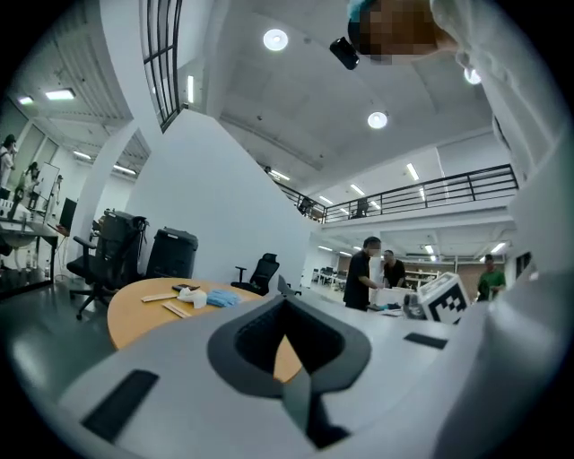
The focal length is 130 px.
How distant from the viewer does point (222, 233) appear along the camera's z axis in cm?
221.3

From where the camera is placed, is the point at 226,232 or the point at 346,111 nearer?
the point at 226,232

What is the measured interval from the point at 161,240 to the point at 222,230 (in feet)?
3.295

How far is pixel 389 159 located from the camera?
327.7 cm

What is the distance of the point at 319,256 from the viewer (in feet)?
20.599

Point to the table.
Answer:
(138, 308)

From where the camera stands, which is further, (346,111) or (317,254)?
(317,254)

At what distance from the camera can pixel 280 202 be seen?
9.659ft

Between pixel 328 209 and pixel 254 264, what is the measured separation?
3978 mm

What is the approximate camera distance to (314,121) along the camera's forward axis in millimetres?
3643

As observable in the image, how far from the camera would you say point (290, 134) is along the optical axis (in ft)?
14.302

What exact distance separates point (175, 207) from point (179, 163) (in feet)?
2.539

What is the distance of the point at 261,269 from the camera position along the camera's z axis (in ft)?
8.051

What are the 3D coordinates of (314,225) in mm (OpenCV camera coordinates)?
(1062, -149, 5195)

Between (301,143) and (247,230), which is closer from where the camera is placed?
(247,230)

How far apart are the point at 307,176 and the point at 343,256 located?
14.212 feet

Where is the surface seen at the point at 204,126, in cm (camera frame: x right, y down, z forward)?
(-162.8, -201.6, 203.1)

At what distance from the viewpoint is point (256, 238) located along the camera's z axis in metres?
2.576
